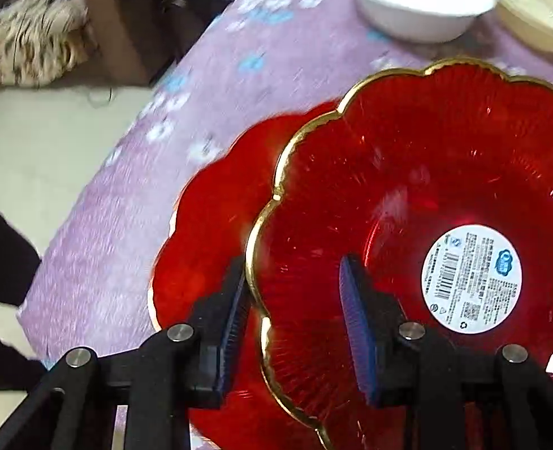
Say which is nearer to the lens: the spot at pixel x=456, y=205 or the spot at pixel x=120, y=305. The spot at pixel x=456, y=205 is nearer the lens.
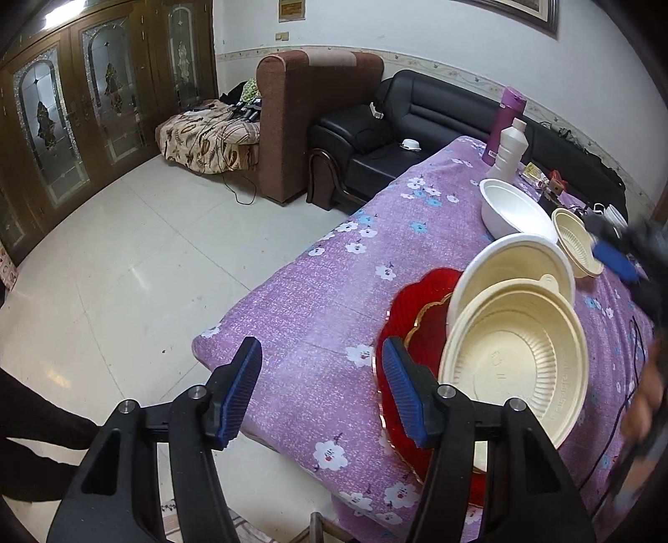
Say which is nearer to the lens: the spot at pixel x=113, y=306 or the spot at pixel x=368, y=79. The spot at pixel x=113, y=306 is nearer the lens.
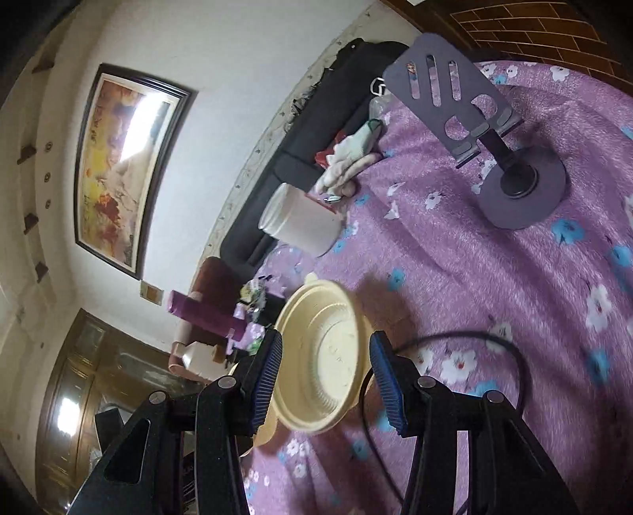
Say which is nearer to the lens: the spot at pixel x=390, y=227 or the phone stand at pixel x=475, y=131. The phone stand at pixel x=475, y=131 is nearer the lens.
